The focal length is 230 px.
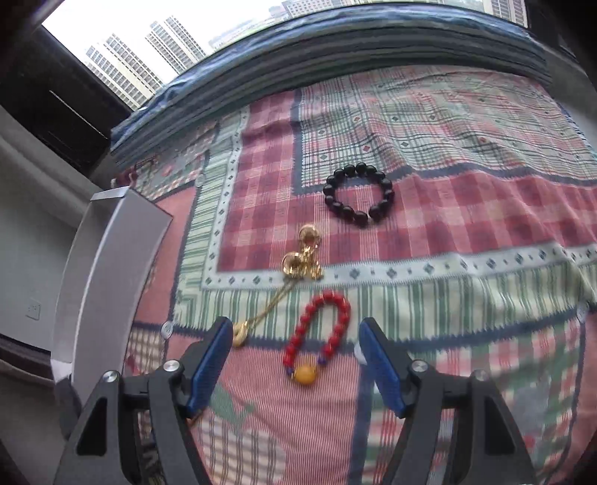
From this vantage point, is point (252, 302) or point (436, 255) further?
point (252, 302)

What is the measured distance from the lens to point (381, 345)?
8.7 cm

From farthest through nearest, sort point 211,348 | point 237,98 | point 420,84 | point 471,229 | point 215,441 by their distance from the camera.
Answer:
point 237,98 > point 420,84 > point 215,441 > point 471,229 > point 211,348

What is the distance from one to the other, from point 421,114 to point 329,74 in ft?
0.655

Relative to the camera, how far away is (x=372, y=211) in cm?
20.5

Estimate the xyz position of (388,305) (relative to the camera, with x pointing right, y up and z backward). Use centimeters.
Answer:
(7.6, -3.9, -17.4)

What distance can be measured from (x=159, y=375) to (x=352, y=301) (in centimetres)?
15.9

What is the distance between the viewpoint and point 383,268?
0.188m

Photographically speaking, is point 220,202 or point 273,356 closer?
point 273,356

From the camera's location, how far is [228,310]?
0.237 m

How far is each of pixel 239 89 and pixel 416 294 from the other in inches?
18.64

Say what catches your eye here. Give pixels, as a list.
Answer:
- red bead bracelet [317, 328]
- black bead bracelet [358, 194]

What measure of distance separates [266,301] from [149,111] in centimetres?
59.1

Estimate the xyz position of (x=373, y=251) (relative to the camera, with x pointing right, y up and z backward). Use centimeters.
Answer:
(7.1, 0.6, -19.9)

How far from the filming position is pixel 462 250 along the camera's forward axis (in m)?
0.160

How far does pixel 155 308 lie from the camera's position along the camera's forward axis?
0.952ft

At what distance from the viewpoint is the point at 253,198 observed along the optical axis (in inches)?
11.22

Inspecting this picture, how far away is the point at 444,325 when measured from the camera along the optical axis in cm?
15.0
